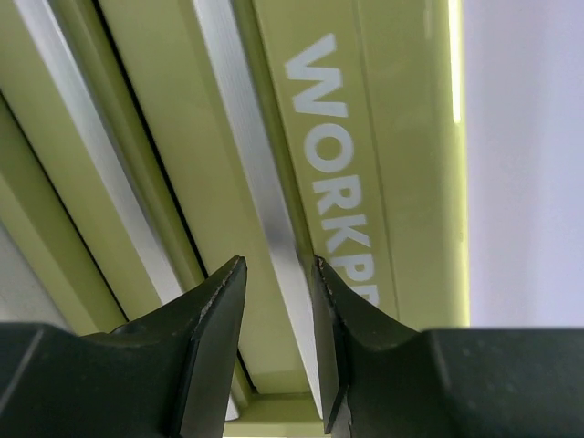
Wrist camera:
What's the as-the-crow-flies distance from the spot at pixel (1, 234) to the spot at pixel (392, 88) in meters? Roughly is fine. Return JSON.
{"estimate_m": 0.18}

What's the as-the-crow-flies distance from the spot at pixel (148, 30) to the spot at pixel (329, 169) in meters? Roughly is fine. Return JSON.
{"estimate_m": 0.08}

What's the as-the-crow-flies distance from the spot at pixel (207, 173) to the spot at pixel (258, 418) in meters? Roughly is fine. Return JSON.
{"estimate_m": 0.15}

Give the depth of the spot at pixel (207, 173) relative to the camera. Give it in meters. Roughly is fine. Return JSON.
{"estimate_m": 0.15}

